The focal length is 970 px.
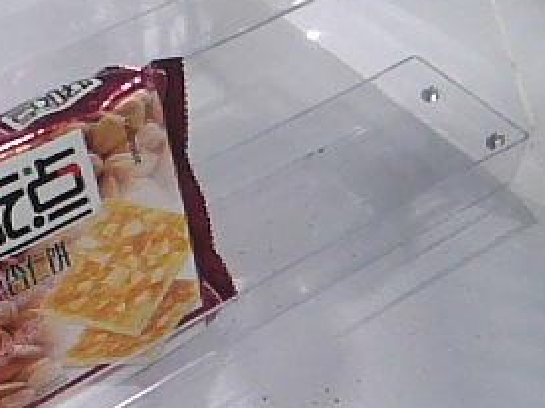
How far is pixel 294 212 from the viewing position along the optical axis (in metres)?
0.497

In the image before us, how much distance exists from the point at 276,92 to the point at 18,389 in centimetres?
25.8

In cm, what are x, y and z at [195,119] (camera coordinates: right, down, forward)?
(-4.3, -4.7, 54.4)

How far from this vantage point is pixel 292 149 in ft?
1.738

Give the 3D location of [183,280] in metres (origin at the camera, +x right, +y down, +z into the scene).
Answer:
(-0.037, 0.032, 0.405)

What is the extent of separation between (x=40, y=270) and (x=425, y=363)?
0.179m

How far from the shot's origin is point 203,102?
1.821 ft

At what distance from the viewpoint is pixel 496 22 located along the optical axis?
61.6 cm

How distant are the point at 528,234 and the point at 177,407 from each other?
196 millimetres

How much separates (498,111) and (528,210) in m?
0.074

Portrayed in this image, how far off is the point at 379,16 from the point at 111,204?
30.2cm

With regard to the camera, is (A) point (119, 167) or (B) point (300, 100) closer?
(A) point (119, 167)

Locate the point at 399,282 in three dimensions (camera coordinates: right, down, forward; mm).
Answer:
(59, 37, 470)

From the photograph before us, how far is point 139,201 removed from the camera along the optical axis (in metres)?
0.374

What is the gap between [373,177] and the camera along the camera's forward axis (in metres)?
0.518

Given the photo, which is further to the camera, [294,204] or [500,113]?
[500,113]

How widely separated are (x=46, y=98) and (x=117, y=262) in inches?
2.74

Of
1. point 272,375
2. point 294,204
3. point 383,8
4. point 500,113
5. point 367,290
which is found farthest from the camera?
point 383,8

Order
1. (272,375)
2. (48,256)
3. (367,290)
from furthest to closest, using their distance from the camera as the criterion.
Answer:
(367,290) > (272,375) > (48,256)

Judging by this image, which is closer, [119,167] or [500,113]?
[119,167]

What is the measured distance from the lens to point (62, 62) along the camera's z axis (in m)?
0.571

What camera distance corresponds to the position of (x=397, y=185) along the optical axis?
0.515 meters

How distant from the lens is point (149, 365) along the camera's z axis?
42.3 centimetres
